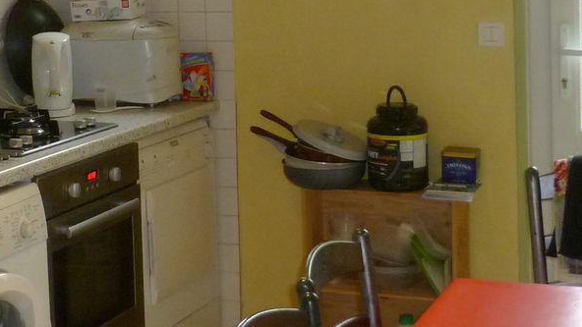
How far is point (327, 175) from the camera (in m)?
4.005
